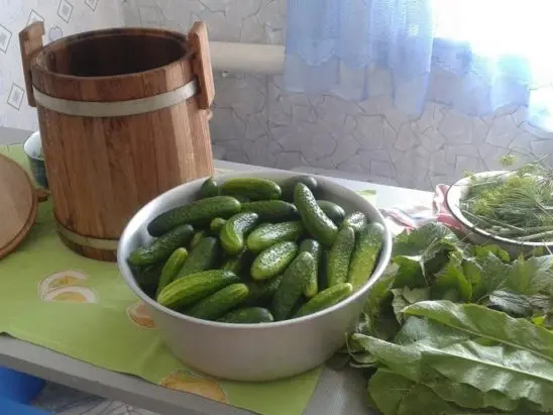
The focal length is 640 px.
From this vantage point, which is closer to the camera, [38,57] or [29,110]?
[38,57]

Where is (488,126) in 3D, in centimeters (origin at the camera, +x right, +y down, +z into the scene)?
(43, -16, 129)

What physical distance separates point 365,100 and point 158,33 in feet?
2.23

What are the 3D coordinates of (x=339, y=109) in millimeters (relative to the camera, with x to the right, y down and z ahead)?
(136, -211, 1386)

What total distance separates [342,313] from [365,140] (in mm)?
914

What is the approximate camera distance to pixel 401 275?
1.99 feet

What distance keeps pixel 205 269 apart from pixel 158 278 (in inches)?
1.8

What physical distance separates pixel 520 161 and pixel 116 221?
0.90 meters

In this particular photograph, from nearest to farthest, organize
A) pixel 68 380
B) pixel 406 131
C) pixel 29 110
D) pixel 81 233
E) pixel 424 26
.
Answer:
pixel 68 380 < pixel 81 233 < pixel 29 110 < pixel 424 26 < pixel 406 131

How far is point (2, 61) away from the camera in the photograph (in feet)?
2.18

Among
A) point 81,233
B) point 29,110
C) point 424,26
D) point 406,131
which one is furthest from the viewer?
point 406,131

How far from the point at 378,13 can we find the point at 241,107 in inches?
16.4

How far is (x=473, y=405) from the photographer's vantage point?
0.49 meters

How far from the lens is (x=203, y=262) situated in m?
0.57

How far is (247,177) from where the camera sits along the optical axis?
685mm

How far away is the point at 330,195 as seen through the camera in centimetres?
68

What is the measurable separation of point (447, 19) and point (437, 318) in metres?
0.81

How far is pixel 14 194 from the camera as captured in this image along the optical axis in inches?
19.4

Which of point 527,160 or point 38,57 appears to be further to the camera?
point 527,160

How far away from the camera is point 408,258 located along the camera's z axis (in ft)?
1.98

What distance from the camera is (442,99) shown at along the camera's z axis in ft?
4.19

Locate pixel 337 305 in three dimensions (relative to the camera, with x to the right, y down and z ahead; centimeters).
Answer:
(5, 8, 52)

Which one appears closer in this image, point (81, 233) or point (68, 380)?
point (68, 380)
